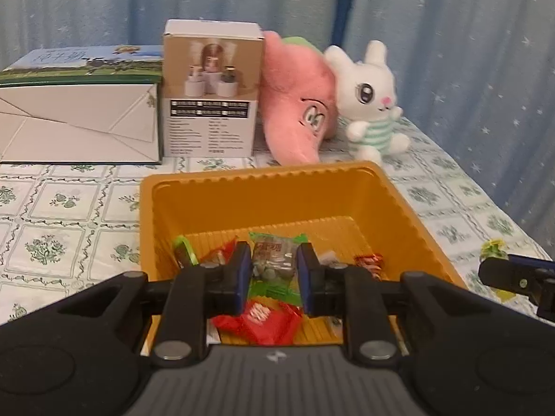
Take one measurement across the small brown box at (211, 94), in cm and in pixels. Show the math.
True size ~ 19.6 cm
Endpoints: (210, 156), (214, 21)
Size in pixels = sqrt((214 - 210)**2 + (156 - 21)**2) = 135 px
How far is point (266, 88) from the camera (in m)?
0.51
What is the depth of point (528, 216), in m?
0.99
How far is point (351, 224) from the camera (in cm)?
41.8
